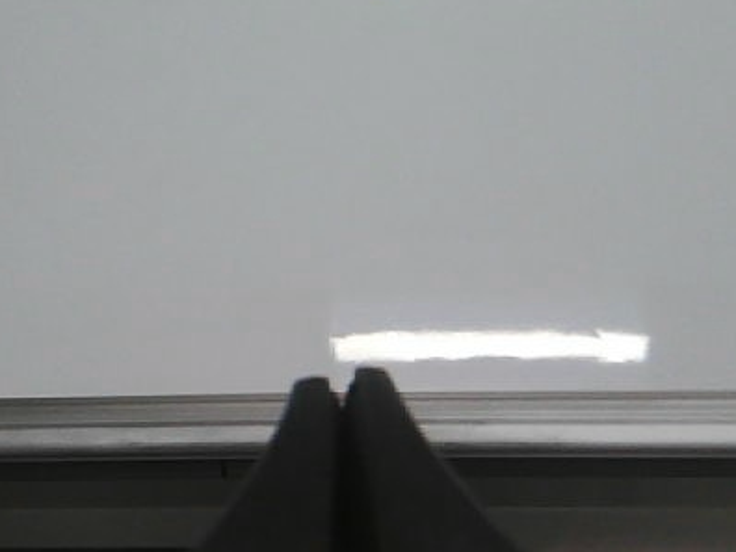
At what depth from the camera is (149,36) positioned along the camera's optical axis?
331 millimetres

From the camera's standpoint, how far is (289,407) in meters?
0.10

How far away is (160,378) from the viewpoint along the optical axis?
0.33 meters

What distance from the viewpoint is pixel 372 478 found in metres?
0.09

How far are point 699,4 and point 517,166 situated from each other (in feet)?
0.27

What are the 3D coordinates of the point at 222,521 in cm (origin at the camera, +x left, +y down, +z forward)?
(1.3, 2.1, 8.2)

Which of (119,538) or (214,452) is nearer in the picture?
(214,452)

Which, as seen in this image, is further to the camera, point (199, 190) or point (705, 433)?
point (199, 190)

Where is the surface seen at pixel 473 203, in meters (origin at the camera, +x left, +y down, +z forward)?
(-0.037, -0.025, 0.319)

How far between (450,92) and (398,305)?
0.08m

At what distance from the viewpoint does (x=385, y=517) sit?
8.3 cm

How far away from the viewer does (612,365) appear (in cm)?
31.4

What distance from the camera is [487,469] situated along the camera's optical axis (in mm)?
326

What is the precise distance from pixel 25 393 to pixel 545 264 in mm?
190

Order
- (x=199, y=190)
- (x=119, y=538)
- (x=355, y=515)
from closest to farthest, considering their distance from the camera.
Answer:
(x=355, y=515) → (x=199, y=190) → (x=119, y=538)

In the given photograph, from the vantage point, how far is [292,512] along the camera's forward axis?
8.3cm

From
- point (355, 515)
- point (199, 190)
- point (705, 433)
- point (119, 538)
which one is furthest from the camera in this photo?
point (119, 538)

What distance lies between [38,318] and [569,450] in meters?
0.19

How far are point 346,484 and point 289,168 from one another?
24.3cm

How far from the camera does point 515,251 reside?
1.040 ft

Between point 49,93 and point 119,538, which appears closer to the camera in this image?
point 49,93

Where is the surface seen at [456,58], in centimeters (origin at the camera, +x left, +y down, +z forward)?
(-3.2, -7.7, 31.9)

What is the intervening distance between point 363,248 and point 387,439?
0.748 feet
